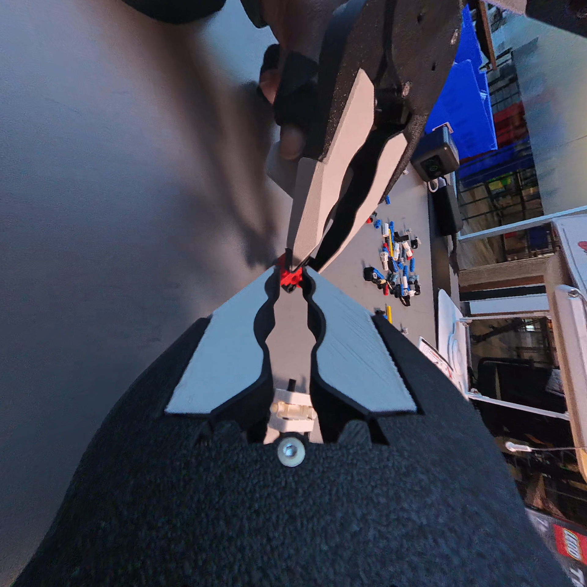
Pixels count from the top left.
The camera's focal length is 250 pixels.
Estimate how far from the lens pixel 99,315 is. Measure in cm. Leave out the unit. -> 11.1
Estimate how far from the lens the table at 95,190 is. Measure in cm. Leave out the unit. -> 11.6
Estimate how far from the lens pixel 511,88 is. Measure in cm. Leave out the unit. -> 384.3
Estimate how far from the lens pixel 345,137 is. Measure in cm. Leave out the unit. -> 12.0
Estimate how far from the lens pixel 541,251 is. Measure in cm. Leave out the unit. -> 479.0
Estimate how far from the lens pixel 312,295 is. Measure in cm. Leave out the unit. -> 11.7
